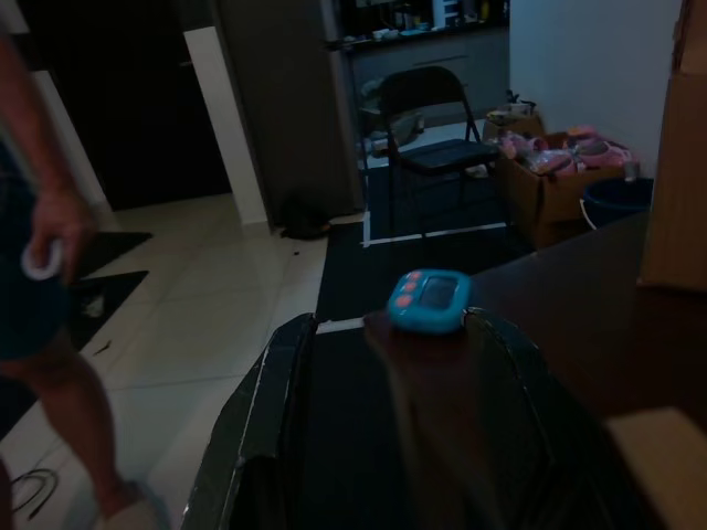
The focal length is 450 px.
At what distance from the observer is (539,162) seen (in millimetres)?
1616

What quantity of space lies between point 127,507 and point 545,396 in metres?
1.18

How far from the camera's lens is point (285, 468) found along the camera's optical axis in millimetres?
68

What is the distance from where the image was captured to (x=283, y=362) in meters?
0.08

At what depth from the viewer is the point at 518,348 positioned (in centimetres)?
8.6

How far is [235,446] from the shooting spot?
2.65 inches

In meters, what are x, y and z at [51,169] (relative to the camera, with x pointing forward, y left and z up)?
(0.623, 0.430, 0.129)

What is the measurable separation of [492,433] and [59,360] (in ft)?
3.35

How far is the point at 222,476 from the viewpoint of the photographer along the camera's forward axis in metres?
0.06

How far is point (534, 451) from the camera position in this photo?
0.07m

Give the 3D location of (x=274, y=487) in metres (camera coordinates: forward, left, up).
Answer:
(0.067, 0.012, -0.034)

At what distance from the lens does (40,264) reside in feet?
2.06

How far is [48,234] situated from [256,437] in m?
0.71

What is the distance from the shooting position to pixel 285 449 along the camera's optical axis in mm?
69

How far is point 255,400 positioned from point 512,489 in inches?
1.82

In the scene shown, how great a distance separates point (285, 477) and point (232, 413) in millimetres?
13

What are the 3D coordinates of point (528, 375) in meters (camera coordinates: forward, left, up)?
(0.080, -0.031, -0.020)
